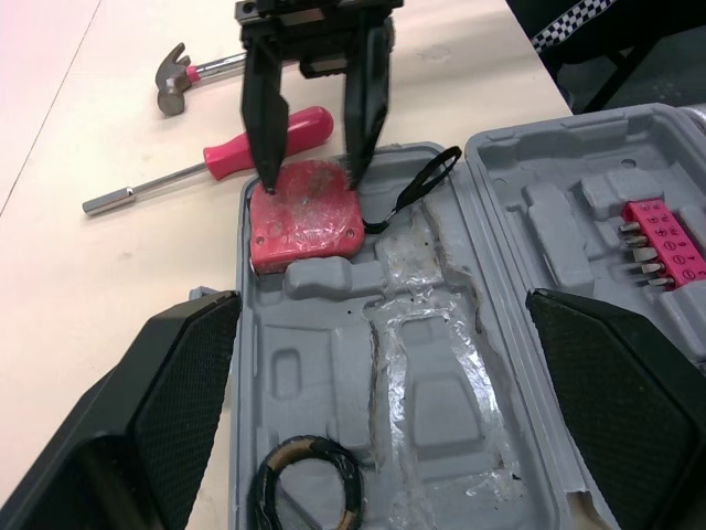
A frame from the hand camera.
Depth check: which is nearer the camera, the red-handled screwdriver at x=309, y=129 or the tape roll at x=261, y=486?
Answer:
the tape roll
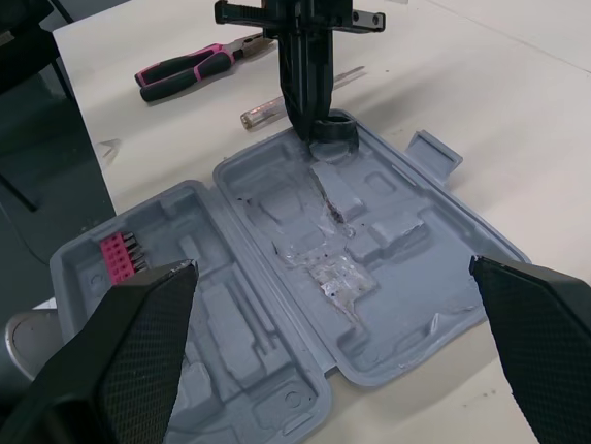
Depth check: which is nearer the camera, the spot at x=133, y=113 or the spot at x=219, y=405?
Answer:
the spot at x=219, y=405
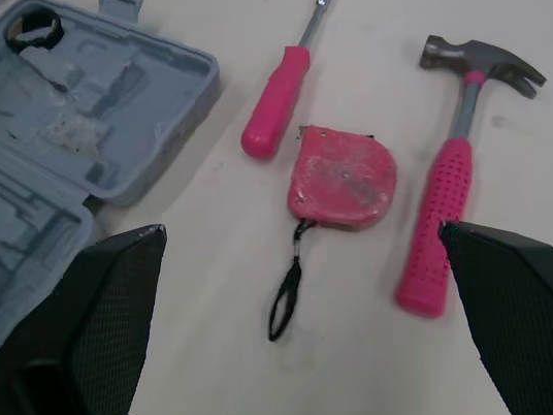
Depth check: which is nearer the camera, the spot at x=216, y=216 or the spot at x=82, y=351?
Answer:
the spot at x=82, y=351
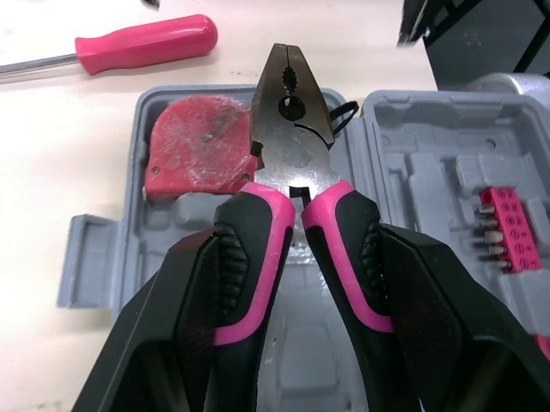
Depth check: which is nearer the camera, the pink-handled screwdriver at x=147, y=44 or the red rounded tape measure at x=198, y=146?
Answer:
the red rounded tape measure
